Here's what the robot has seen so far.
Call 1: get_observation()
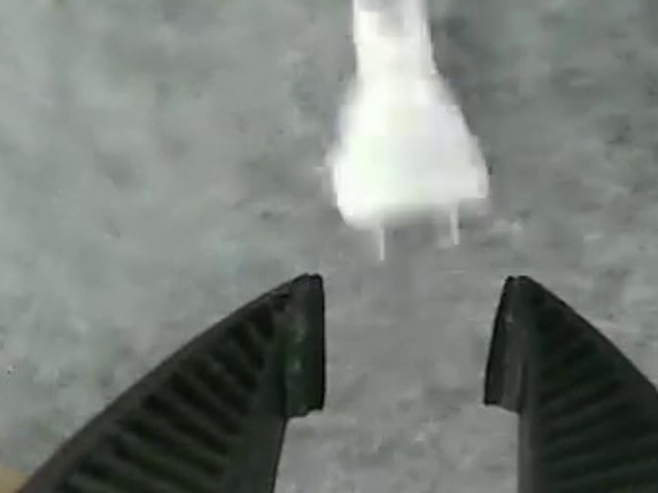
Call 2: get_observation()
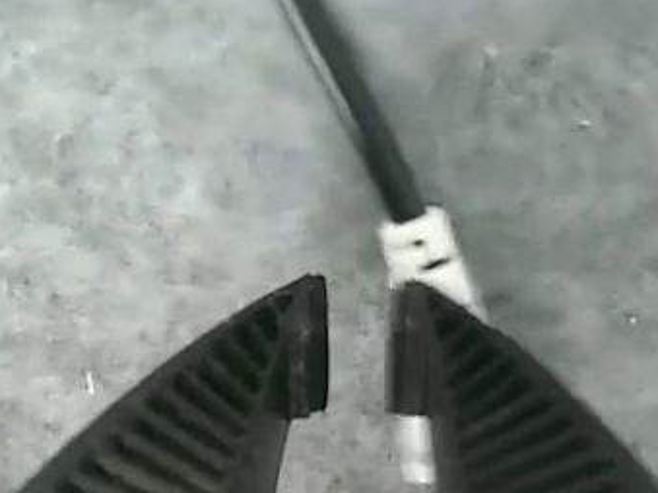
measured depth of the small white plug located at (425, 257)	5.0 inches
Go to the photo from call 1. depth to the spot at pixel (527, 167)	5.8 inches
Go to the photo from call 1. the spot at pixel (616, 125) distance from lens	5.5 inches
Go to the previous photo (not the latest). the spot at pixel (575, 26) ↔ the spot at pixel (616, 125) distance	0.7 inches
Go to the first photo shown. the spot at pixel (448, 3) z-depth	5.2 inches
